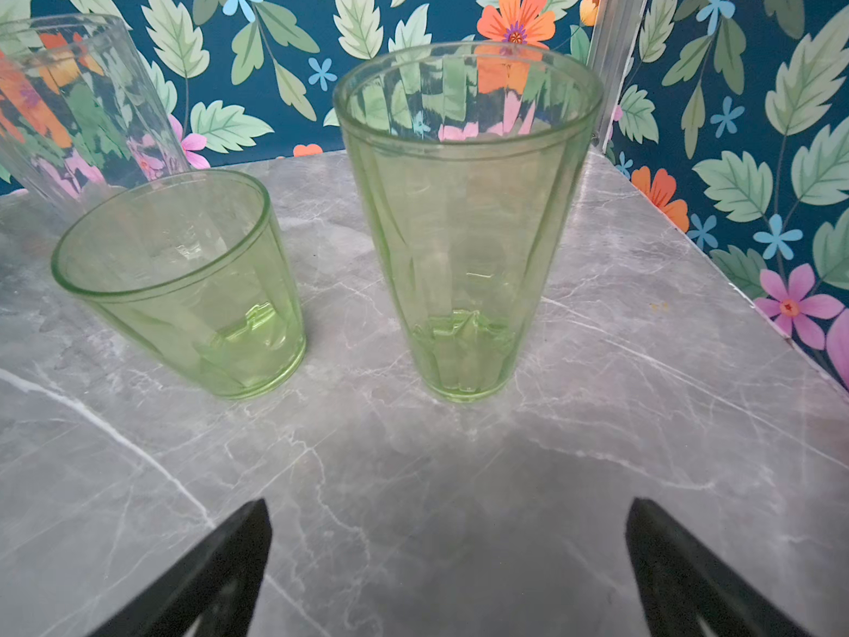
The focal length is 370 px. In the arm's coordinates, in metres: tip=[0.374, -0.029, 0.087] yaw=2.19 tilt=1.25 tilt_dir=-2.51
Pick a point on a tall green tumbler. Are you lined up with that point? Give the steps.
Tall green tumbler: at (184, 285)
Going straight down, the gripper lands at: (450, 583)
Offset right in the image ≈ -0.093 m
Offset up in the image ≈ 0.070 m
Image right, in the arm's axes = (cos(yaw), sin(yaw)) = (cos(2.19), sin(2.19)) = (-0.580, 0.814)
Image up, in the arm's axes = (-sin(yaw), cos(yaw)) = (-0.814, -0.580)
Move = offset right × image right + offset up × image up = -0.093 × (-0.580, 0.814) + 0.070 × (-0.814, -0.580) = (-0.003, -0.116) m
Goal = tip + move = (0.374, -0.029) + (-0.003, -0.116) = (0.371, -0.145) m
Length of the move = √((-0.003)² + (-0.116)²) = 0.116 m
Lined up (within 0.02 m)? 0.116 ≥ 0.02, so no
